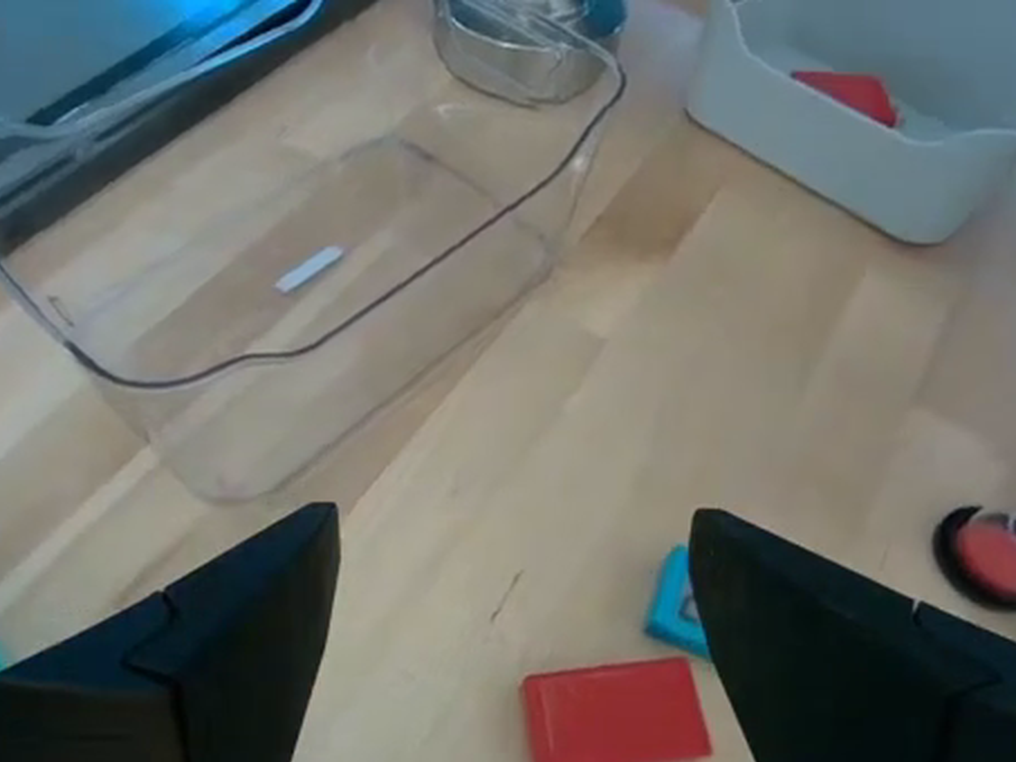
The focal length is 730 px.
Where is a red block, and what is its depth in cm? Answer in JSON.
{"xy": [613, 716], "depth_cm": 25.6}
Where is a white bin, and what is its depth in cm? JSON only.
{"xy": [992, 66], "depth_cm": 43.8}
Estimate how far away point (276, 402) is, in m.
0.341
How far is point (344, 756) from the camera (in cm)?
26.0
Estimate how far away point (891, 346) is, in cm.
37.5
